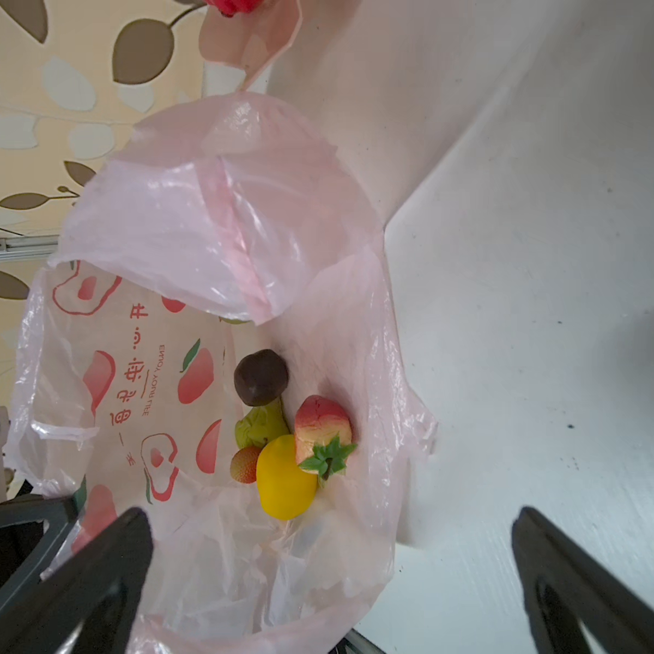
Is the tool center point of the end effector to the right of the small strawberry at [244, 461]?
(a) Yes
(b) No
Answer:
(a)
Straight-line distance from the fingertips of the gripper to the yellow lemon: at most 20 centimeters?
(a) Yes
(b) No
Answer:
(b)
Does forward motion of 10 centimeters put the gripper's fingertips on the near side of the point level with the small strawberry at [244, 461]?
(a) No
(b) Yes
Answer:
(b)
